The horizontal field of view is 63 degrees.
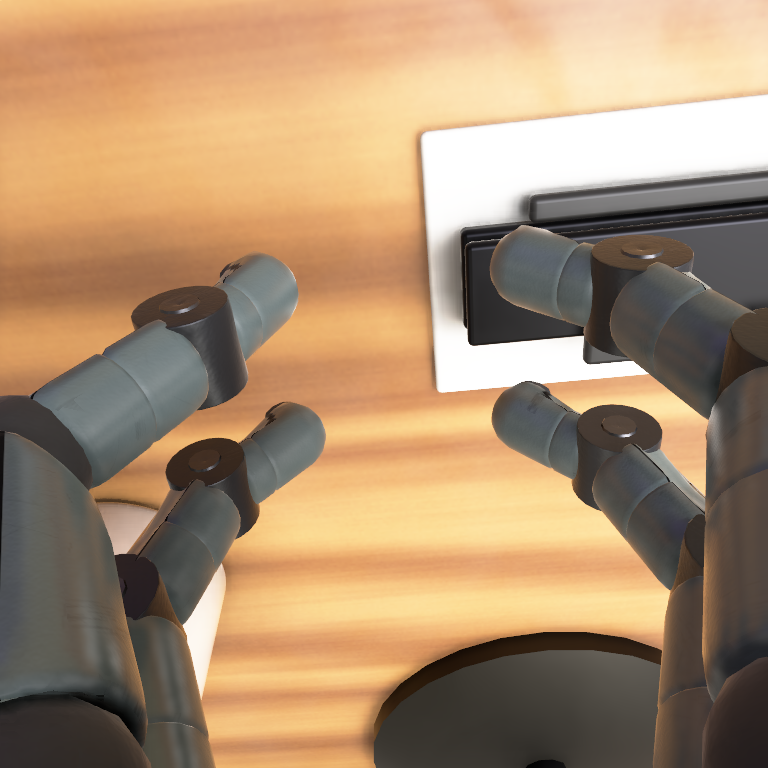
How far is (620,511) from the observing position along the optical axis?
0.113 m

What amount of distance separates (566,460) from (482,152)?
3.84 inches

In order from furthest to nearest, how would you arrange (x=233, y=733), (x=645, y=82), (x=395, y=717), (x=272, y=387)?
(x=233, y=733)
(x=395, y=717)
(x=272, y=387)
(x=645, y=82)

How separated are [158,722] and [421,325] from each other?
0.153 metres

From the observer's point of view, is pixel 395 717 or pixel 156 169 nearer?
pixel 156 169

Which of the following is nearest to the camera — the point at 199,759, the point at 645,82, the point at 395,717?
the point at 199,759

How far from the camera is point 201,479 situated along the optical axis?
0.123 meters

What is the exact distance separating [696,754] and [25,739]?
0.232 ft

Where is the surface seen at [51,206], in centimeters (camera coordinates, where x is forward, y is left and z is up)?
(19.0, 10.2, 5.4)

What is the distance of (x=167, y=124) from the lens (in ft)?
0.582

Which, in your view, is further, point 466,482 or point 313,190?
point 466,482

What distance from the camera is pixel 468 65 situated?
17.0cm

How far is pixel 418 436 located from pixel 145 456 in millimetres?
107

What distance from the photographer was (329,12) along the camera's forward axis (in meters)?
0.163

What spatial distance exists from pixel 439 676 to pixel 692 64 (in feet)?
0.917

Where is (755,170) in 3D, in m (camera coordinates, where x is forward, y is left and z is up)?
(0.182, -0.109, 0.063)

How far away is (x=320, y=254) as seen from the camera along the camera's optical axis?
0.199 m

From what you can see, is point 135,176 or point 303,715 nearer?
point 135,176

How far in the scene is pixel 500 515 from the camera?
0.864ft

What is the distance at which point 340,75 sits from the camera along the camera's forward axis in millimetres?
171

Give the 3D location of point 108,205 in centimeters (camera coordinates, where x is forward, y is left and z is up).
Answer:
(19.0, 8.4, 5.5)

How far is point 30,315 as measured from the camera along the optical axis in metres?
0.210

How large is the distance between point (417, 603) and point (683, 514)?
211 mm
